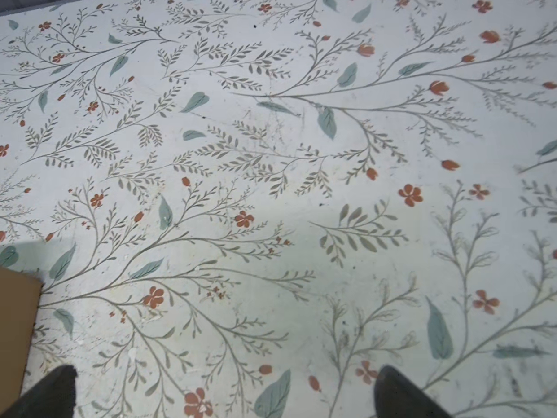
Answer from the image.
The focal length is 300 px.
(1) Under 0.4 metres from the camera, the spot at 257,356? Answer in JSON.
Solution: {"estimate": true}
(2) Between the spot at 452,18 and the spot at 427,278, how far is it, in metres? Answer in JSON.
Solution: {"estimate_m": 0.251}
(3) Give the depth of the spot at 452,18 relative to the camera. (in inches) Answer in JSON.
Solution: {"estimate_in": 13.0}
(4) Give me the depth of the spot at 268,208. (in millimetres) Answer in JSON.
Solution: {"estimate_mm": 249}
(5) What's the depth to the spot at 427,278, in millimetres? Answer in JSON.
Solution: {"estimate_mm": 226}
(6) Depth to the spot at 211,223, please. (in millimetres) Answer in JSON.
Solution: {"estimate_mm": 243}
